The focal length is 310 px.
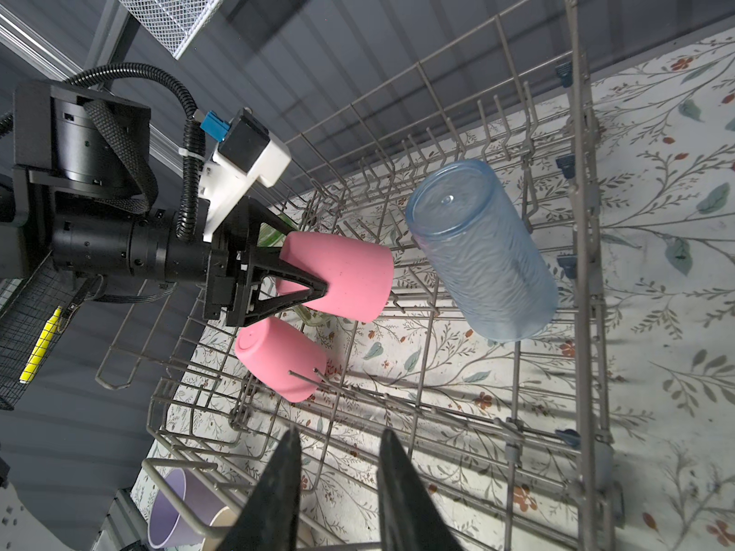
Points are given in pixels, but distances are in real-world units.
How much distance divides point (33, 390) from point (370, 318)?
0.735m

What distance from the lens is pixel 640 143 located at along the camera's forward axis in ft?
1.148

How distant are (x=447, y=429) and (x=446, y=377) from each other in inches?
1.95

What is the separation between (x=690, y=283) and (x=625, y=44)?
0.315m

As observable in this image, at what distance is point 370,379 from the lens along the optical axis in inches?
16.28

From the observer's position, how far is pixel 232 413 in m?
0.502

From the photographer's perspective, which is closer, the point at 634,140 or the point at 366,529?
the point at 366,529

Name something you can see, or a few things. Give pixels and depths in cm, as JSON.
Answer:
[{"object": "pink cup", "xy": [346, 281], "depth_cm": 29.2}]

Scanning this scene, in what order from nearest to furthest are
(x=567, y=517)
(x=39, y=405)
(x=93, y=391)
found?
(x=567, y=517)
(x=39, y=405)
(x=93, y=391)

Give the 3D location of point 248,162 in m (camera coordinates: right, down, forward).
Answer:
(-0.086, -0.076, 0.212)

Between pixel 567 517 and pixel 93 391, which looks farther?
pixel 93 391

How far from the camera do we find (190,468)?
11.47 inches

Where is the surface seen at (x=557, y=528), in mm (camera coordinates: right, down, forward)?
(143, 180, 254)

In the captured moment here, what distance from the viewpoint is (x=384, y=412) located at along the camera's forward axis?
380mm

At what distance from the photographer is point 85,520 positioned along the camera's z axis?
0.617 meters

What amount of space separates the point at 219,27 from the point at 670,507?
2.452 feet

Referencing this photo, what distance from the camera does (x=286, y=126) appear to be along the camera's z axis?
640 millimetres

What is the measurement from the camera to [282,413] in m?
0.477
